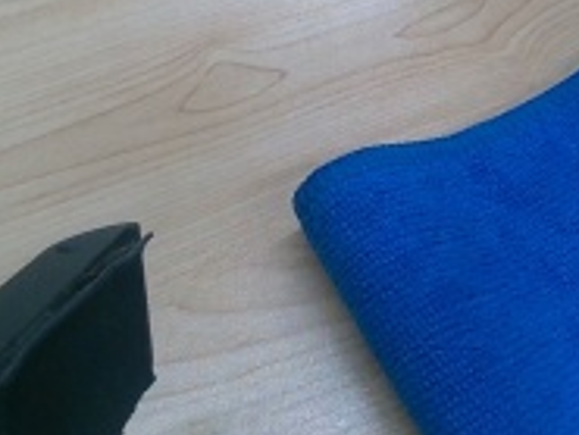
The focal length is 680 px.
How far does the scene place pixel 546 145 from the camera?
17.3 centimetres

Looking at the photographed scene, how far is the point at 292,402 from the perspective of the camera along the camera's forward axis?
147 mm

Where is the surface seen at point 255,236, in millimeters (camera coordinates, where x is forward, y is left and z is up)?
(167, 8, -5)

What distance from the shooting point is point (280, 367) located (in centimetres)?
15.1

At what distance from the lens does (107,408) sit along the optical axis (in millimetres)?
87

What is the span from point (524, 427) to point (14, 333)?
0.103 m

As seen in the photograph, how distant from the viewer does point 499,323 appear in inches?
5.67

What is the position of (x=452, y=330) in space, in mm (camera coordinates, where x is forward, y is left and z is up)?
(141, -34, -24)

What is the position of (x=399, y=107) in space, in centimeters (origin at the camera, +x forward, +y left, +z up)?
(18.9, -3.1, 3.1)

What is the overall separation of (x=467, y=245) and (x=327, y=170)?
0.036 metres

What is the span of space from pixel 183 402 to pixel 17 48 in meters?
0.110

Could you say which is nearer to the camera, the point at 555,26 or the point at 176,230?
the point at 176,230

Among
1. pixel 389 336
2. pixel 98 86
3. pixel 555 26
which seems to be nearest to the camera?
pixel 389 336

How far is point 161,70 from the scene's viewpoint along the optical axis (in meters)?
0.192

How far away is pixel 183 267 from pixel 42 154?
0.048 meters

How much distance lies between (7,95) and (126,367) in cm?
11.9

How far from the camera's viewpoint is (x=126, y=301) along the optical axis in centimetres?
9.0

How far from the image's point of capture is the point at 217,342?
153 millimetres

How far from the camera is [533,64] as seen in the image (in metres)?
0.199

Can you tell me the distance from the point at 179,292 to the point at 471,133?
8.3 centimetres

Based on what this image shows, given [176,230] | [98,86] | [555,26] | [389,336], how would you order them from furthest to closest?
[555,26] → [98,86] → [176,230] → [389,336]

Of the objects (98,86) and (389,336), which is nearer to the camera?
(389,336)

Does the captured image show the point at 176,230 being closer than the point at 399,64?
Yes
